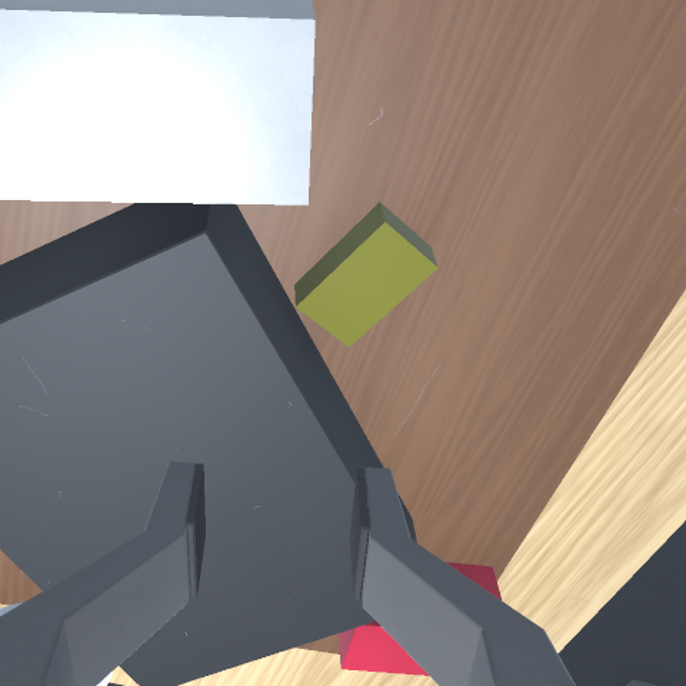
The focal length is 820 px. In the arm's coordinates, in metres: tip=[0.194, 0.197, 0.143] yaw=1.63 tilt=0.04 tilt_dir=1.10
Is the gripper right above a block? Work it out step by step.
Block: at (135, 99)
Where the gripper would land: (273, 134)
Gap right in the image ≈ -0.043 m
Gap up in the image ≈ 0.037 m
Image right, in the arm's axes = (cos(yaw), sin(yaw)) = (cos(1.63), sin(1.63)) = (-0.059, 0.998)
Image up, in the arm's axes = (-sin(yaw), cos(yaw)) = (-0.998, -0.059)
Move = gap right × image right + gap up × image up = -0.043 × (-0.059, 0.998) + 0.037 × (-0.998, -0.059) = (-0.034, -0.045) m
Goal = tip + move = (0.194, 0.197) + (-0.034, -0.045) = (0.160, 0.152) m
Distance to move = √((-0.034)² + (-0.045)²) = 0.056 m
Lined up (within 0.02 m)? 0.056 ≥ 0.02, so no
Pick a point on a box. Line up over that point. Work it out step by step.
Box: at (123, 392)
Where the gripper would land: (273, 134)
Gap right in the image ≈ -0.057 m
Gap up in the image ≈ -0.086 m
Image right, in the arm's axes = (cos(yaw), sin(yaw)) = (cos(1.63), sin(1.63)) = (-0.059, 0.998)
Image up, in the arm's axes = (-sin(yaw), cos(yaw)) = (-0.998, -0.059)
Move = gap right × image right + gap up × image up = -0.057 × (-0.059, 0.998) + (-0.086) × (-0.998, -0.059) = (0.089, -0.052) m
Goal = tip + move = (0.194, 0.197) + (0.089, -0.052) = (0.283, 0.145) m
Distance to move = √(0.089² + (-0.052)²) = 0.103 m
Lined up to begin with (within 0.02 m)? 0.103 ≥ 0.02, so no
